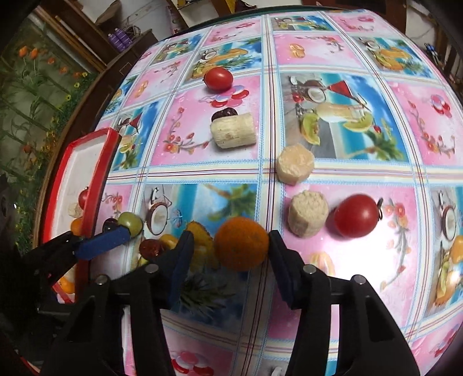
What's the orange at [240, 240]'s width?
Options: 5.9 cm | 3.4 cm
3.4 cm
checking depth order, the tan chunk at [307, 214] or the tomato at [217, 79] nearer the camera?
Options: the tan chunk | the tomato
the tan chunk
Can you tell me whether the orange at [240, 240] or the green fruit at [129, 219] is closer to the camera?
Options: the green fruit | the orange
the orange
